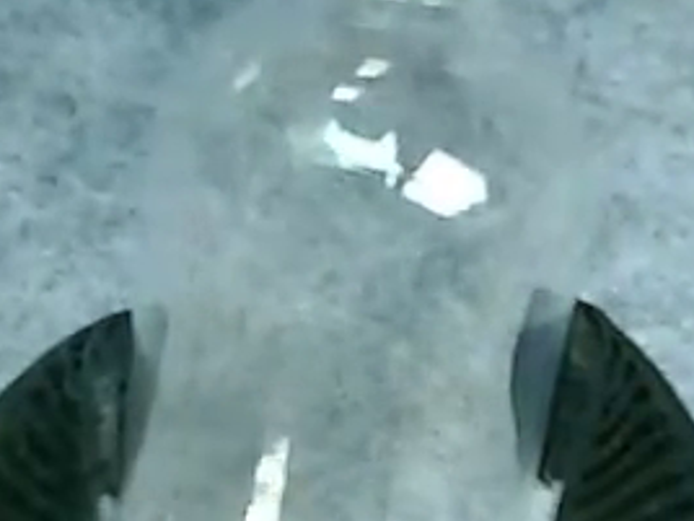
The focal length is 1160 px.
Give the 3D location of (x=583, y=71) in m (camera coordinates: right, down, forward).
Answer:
(0.025, -0.020, 0.120)

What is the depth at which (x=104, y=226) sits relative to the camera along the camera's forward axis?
5.22 inches

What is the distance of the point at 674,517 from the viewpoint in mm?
95

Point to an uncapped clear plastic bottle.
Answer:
(369, 154)

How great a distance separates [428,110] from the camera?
11.7 cm

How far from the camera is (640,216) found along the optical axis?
0.422ft

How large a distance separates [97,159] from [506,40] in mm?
47

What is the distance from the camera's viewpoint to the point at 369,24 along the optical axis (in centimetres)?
11.2

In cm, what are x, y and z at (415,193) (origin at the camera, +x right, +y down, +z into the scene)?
(0.7, -0.7, 12.1)

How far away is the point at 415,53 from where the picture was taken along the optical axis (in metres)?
0.114

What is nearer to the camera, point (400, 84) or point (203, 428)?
point (400, 84)

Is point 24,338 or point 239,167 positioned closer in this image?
point 239,167

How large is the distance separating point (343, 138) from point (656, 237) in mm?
38

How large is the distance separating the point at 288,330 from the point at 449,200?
23 millimetres

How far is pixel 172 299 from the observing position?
0.130m

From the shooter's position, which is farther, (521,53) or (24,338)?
(24,338)

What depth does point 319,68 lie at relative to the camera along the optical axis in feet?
0.378

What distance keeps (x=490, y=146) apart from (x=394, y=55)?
0.014m
